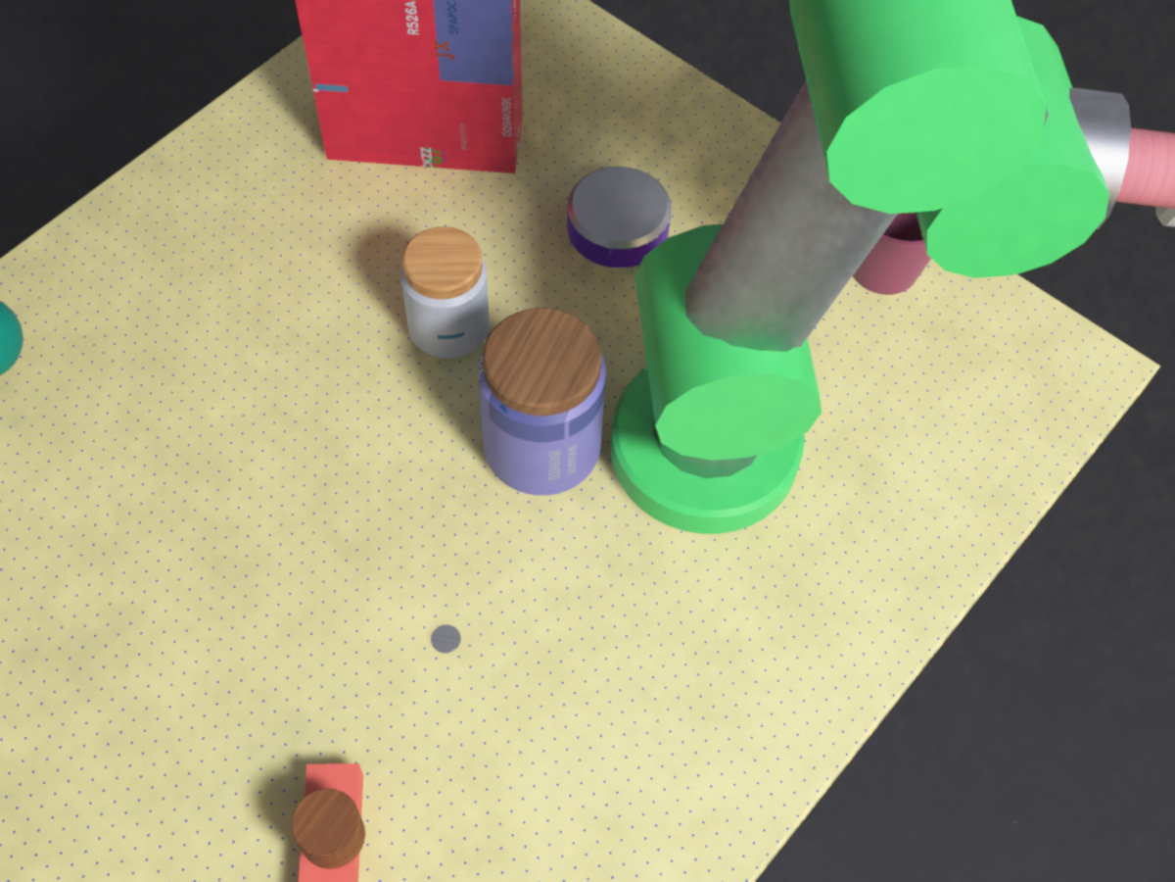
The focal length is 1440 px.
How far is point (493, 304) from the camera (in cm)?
116.2
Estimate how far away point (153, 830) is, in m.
0.947
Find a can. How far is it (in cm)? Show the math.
Position in the image: (618, 216)
Opposite edges: (567, 217), (670, 217)
Apparent size = 670 - 567 = 103 px
Actual size ~ 8.3 cm
Depth = focal length * actual size / apparent size = 1440 * 8.3 / 103 = 116.0 cm
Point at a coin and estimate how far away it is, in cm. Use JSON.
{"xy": [446, 639], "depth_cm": 101.7}
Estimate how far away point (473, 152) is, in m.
1.208
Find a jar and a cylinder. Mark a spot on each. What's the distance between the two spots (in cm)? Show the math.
Jar: at (446, 292), depth ~ 105.7 cm
Cylinder: at (328, 828), depth ~ 89.0 cm
Gap across the image ~ 35.3 cm
Depth gap = 105.7 - 89.0 = 16.7 cm
Straight-line distance = sqrt(gap across the image**2 + depth gap**2) = sqrt(35.3**2 + 16.7**2) = 39.1 cm
